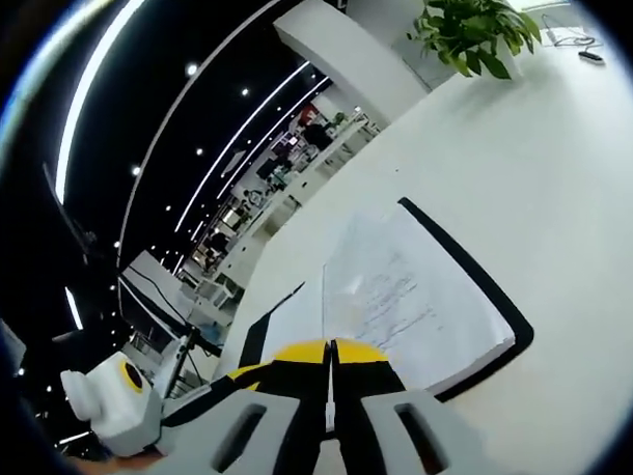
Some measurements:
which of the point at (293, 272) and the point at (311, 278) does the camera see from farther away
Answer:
Farther: the point at (293, 272)
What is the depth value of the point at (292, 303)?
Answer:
About 424 mm.
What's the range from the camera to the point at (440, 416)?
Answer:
That's 40 mm.
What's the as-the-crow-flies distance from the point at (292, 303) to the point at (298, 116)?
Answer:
Around 6489 mm, point to point.
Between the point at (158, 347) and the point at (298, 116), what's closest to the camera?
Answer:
That's the point at (158, 347).
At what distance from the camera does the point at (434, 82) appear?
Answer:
2294 mm, roughly.
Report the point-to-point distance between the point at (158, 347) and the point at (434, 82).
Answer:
Just about 3950 mm.
